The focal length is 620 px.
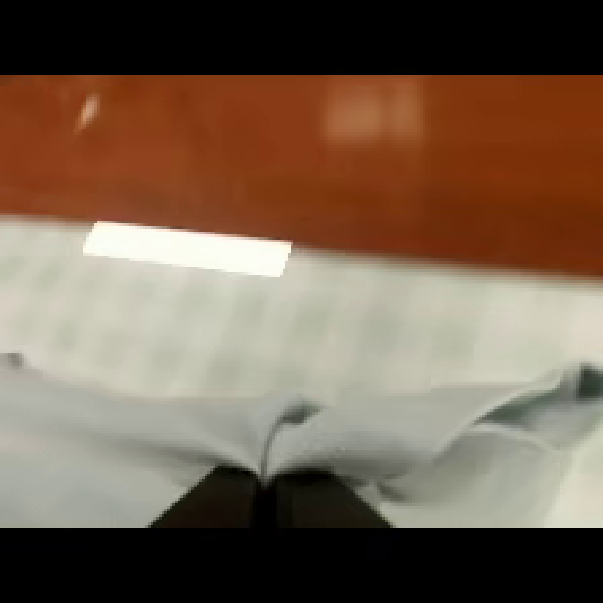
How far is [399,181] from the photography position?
2.147 feet

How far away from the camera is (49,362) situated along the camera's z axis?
0.756m

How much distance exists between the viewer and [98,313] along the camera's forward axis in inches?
30.08

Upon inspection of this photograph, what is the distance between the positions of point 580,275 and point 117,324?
19.98 inches

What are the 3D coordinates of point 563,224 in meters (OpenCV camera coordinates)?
(0.302, -0.110, 0.619)

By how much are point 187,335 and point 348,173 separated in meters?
0.254

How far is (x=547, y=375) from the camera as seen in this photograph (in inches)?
21.65

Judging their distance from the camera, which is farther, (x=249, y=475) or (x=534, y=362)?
(x=534, y=362)

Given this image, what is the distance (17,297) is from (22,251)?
7.6cm

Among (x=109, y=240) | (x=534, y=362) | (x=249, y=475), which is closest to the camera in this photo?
(x=249, y=475)

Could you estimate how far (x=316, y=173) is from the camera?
2.232 ft

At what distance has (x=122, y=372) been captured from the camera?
716mm

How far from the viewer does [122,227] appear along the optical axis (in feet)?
2.679

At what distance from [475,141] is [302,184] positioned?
0.187m

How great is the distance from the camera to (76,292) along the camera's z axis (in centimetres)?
79.1

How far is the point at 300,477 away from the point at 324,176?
0.565 meters

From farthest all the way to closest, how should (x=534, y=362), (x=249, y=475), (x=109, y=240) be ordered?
1. (x=109, y=240)
2. (x=534, y=362)
3. (x=249, y=475)

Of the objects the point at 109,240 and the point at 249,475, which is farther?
the point at 109,240

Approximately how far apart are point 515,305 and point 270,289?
256 mm

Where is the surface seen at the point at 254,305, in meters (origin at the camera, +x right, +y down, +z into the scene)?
(-0.008, -0.033, 0.695)

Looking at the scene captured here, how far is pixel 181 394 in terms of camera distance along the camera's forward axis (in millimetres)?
676

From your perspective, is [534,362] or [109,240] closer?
[534,362]

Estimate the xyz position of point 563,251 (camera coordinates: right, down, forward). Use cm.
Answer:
(30.1, -8.3, 61.6)
